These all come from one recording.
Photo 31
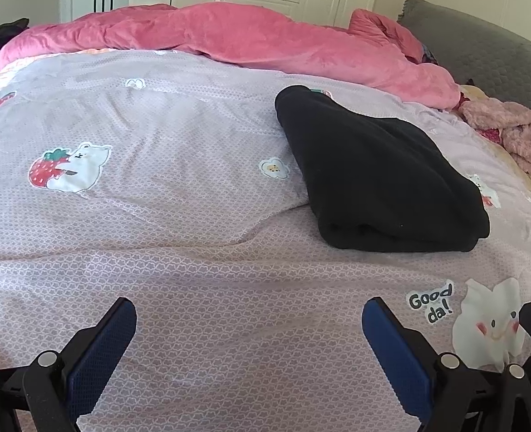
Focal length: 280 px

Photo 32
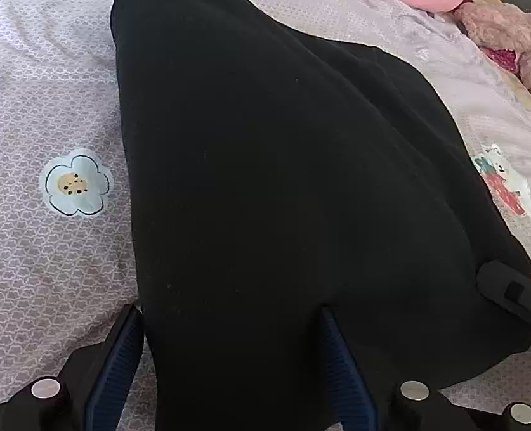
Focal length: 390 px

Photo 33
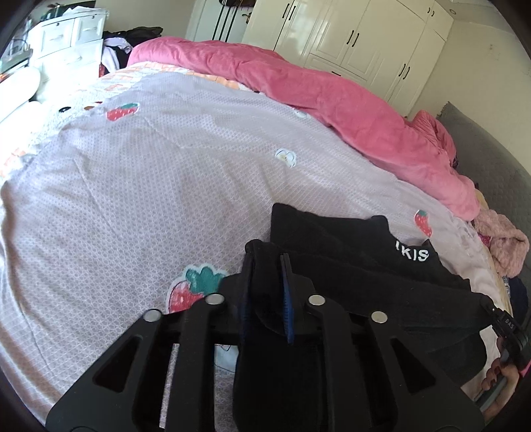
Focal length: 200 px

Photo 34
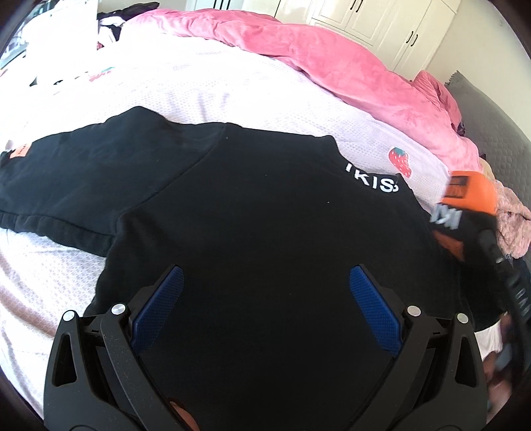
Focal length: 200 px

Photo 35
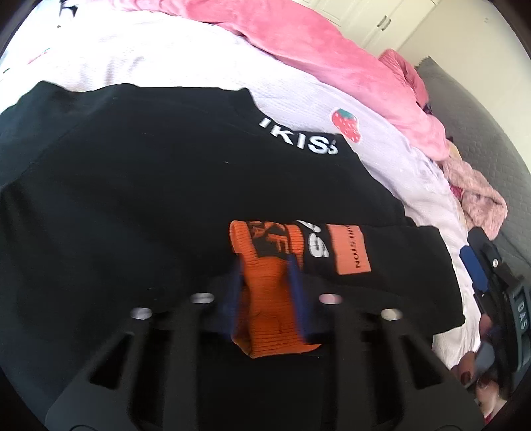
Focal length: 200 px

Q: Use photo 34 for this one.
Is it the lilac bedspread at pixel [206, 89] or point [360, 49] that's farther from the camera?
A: Point [360, 49].
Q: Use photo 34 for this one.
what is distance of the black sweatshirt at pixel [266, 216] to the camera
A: Roughly 15.8cm.
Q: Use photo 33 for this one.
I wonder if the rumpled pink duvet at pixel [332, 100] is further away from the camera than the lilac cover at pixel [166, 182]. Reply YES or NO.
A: YES.
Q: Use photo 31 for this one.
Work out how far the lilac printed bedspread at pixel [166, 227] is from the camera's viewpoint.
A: Roughly 19.6cm.
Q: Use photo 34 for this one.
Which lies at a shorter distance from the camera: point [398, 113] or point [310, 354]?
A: Point [310, 354].
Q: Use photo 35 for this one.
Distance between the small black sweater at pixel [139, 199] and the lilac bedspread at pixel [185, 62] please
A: Roughly 21.4cm.
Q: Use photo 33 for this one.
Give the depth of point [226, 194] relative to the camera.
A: Roughly 20.7cm.
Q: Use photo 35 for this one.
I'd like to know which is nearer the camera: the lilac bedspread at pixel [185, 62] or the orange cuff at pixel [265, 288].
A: The orange cuff.
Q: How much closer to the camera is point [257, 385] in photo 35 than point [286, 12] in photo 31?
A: 212.7cm.
